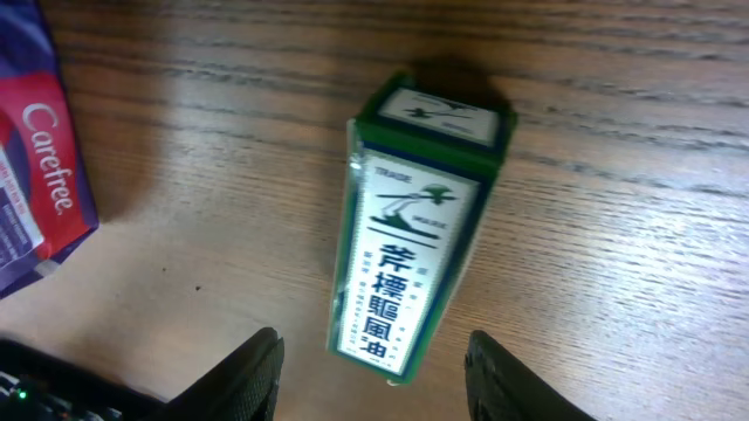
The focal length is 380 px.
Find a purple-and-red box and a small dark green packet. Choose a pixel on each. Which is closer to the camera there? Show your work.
Purple-and-red box: at (48, 211), depth ≈ 15.8 cm
Small dark green packet: at (427, 140), depth ≈ 7.4 cm
Depths: 7.4 < 15.8
Closer to the camera: small dark green packet
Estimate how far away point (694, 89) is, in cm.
7.6
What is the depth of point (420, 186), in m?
0.08
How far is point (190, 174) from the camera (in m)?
0.15
